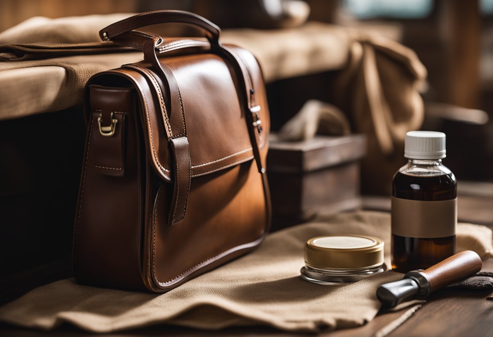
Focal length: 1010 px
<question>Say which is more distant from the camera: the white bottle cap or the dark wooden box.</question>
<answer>dark wooden box</answer>
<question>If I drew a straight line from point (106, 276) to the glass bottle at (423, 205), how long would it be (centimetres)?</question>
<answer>32.5</answer>
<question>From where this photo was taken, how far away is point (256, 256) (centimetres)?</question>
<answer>113.7</answer>
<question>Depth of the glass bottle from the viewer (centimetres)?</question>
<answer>101.7</answer>
